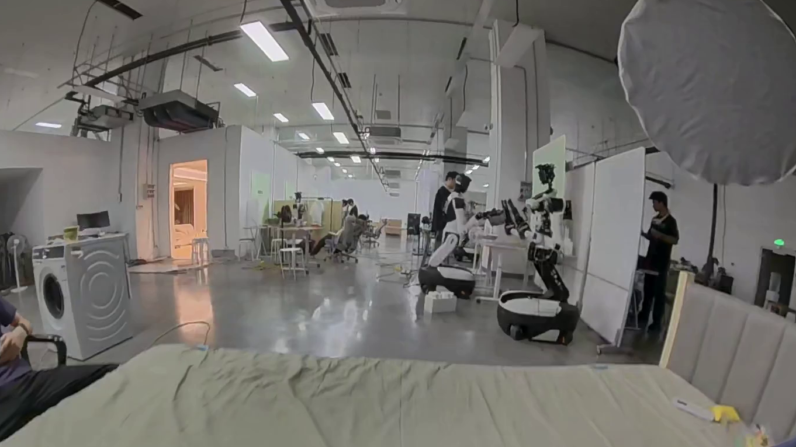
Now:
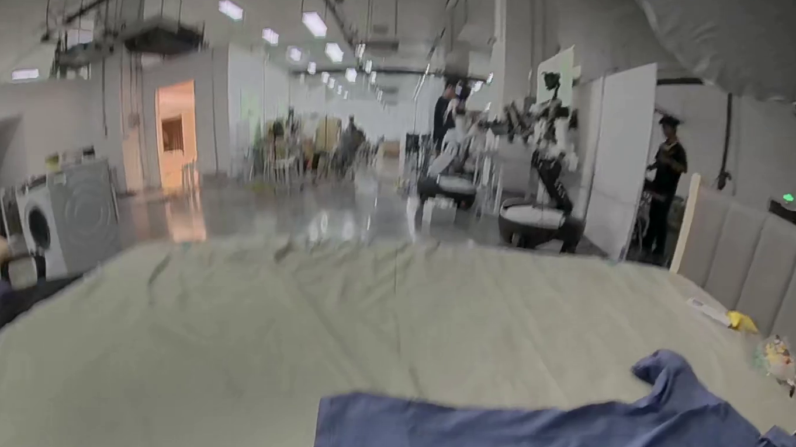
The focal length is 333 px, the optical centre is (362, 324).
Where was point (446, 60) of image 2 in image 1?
[446, 145]
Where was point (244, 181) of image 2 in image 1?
[251, 260]
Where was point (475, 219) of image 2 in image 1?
[475, 306]
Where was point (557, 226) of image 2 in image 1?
[554, 314]
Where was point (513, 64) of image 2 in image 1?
[509, 148]
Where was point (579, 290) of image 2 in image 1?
[566, 409]
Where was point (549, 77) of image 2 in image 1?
[543, 169]
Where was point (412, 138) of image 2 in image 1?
[413, 218]
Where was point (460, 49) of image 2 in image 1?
[458, 134]
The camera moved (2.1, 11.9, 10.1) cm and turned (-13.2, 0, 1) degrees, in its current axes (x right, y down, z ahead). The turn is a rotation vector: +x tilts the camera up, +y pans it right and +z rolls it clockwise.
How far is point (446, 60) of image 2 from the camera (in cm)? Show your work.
Match in image 1: (446, 145)
Lens distortion: too large to triangulate
Depth ≈ 547.7 cm
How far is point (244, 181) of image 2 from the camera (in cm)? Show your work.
Match in image 1: (251, 260)
Lens distortion: too large to triangulate
Depth ≈ 578.2 cm
